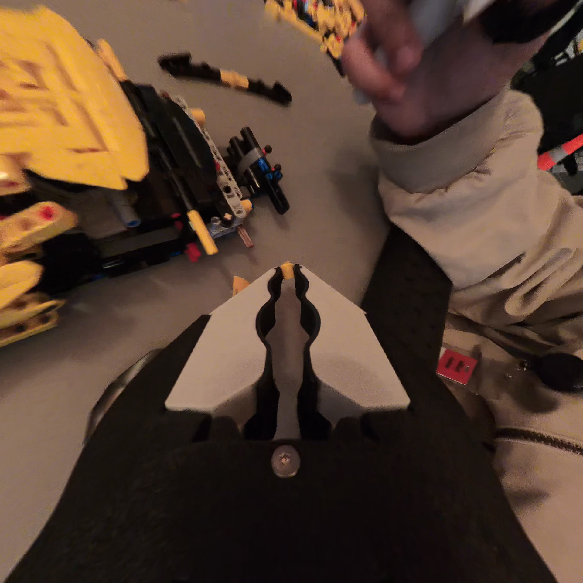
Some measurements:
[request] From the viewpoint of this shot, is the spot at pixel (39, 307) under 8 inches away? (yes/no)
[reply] yes
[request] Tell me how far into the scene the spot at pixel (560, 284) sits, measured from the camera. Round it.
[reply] roughly 10 inches
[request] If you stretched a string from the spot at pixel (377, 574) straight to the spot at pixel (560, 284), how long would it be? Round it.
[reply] roughly 13 inches
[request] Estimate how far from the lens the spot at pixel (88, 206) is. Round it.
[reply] roughly 5 inches
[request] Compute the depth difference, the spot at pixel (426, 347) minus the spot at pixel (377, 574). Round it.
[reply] roughly 7 inches
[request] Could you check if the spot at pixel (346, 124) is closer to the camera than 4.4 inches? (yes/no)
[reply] no
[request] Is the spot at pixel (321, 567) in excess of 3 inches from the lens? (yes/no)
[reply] no
